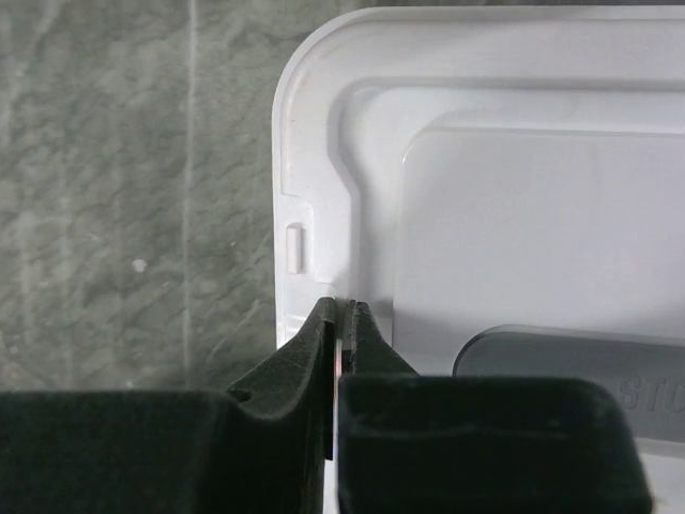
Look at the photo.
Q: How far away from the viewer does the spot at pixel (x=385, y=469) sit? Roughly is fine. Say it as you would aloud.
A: Three centimetres.
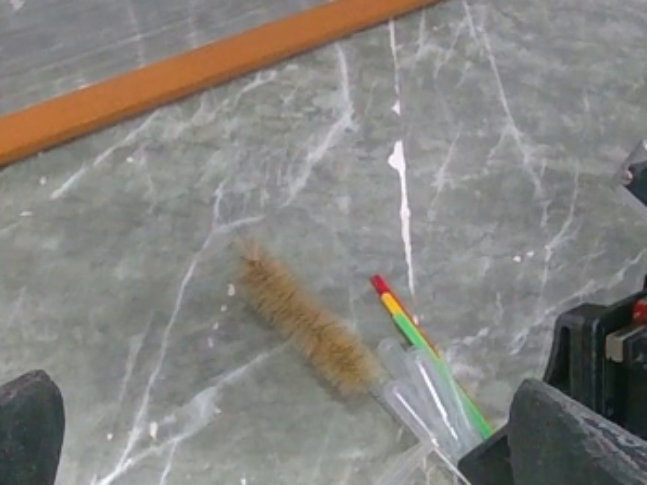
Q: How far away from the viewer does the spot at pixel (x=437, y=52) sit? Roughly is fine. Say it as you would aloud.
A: Fifty-three centimetres.
